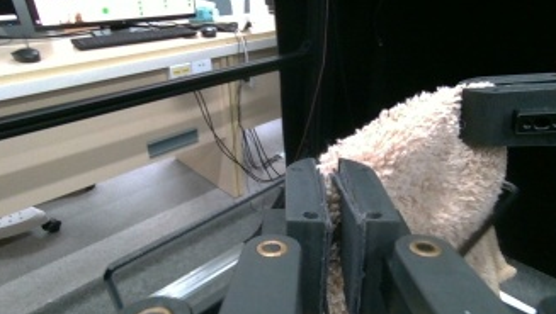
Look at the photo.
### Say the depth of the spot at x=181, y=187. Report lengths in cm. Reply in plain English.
The camera is 189 cm from the spot at x=181, y=187.

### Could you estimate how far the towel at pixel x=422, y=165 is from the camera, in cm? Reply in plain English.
That's 15 cm.

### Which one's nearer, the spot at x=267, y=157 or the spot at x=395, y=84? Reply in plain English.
The spot at x=395, y=84.

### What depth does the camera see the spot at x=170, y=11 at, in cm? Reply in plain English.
Roughly 161 cm from the viewpoint.

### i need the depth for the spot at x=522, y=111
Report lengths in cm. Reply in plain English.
14 cm, roughly.

